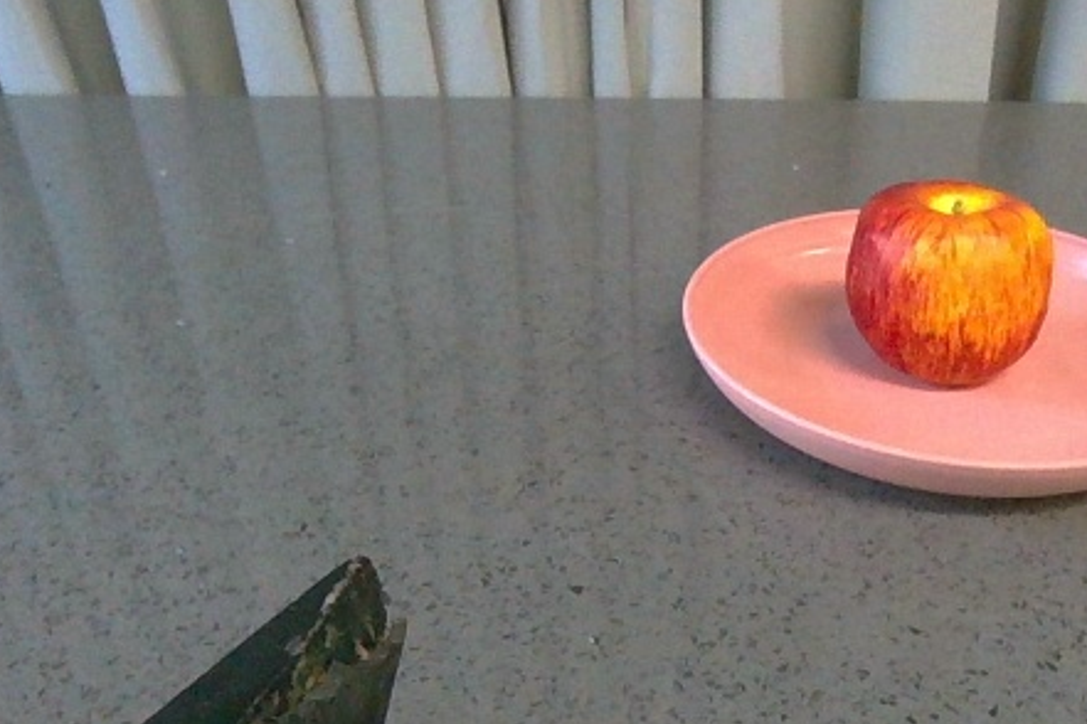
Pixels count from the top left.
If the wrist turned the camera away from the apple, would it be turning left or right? Left.
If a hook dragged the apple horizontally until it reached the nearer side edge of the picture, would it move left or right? Right.
